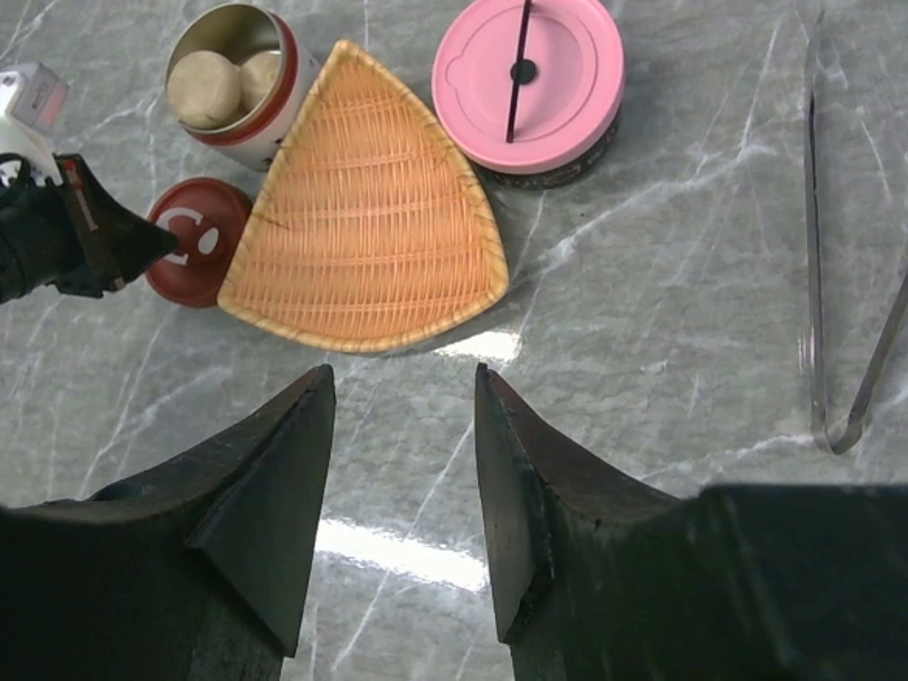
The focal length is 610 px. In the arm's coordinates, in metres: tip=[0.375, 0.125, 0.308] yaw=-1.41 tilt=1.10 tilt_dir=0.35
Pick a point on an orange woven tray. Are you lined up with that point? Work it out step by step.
Orange woven tray: at (371, 250)
Spot straight below the gripper: (566, 408)
Error right in the picture ≈ -0.144 m
Error up in the picture ≈ 0.123 m
Picture right, in the arm's axes = (cos(yaw), sin(yaw)) = (cos(-1.41), sin(-1.41)) = (0.160, -0.987)
Picture up, in the arm's axes = (-sin(yaw), cos(yaw)) = (0.987, 0.160)
Move = error right · picture right + error up · picture up = -0.144 · (0.160, -0.987) + 0.123 · (0.987, 0.160) = (0.098, 0.162) m
Goal = tip + move = (0.375, 0.125) + (0.098, 0.162) = (0.473, 0.287) m
Length of the move = √(0.098² + 0.162²) = 0.189 m
Lined up (within 0.02 m)? 0.189 ≥ 0.02, so no
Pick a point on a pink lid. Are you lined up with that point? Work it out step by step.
Pink lid: at (568, 106)
Spot straight below the gripper: (566, 408)
Error right in the picture ≈ 0.019 m
Error up in the picture ≈ 0.182 m
Picture right, in the arm's axes = (cos(yaw), sin(yaw)) = (cos(-1.41), sin(-1.41)) = (0.160, -0.987)
Picture up, in the arm's axes = (-sin(yaw), cos(yaw)) = (0.987, 0.160)
Move = error right · picture right + error up · picture up = 0.019 · (0.160, -0.987) + 0.182 · (0.987, 0.160) = (0.183, 0.010) m
Goal = tip + move = (0.375, 0.125) + (0.183, 0.010) = (0.558, 0.135) m
Length of the move = √(0.183² + 0.010²) = 0.183 m
Lined up (within 0.02 m)? 0.183 ≥ 0.02, so no
